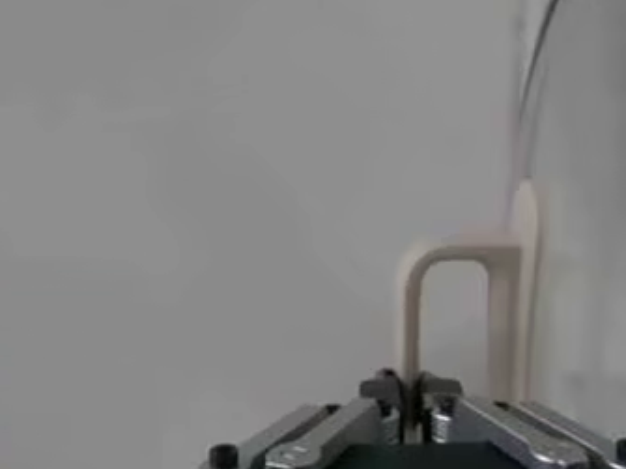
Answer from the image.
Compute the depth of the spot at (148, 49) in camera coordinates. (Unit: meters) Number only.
0.559
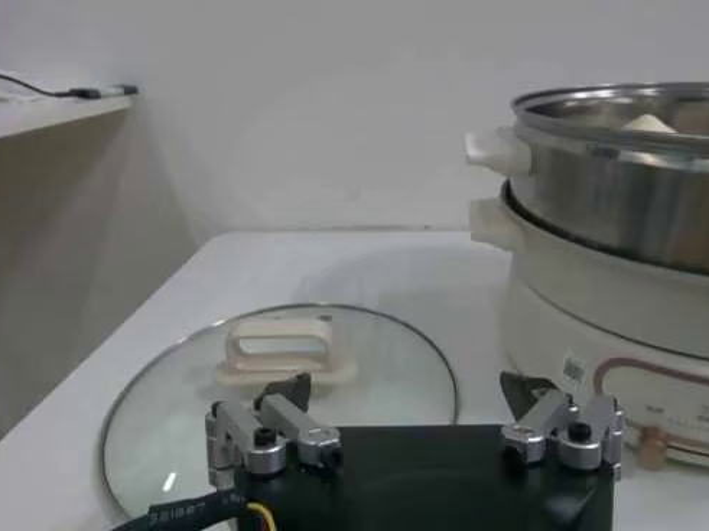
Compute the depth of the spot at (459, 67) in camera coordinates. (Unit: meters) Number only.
0.616
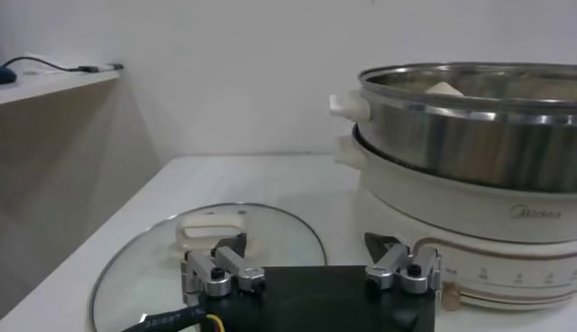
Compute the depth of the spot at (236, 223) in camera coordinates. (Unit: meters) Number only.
0.356
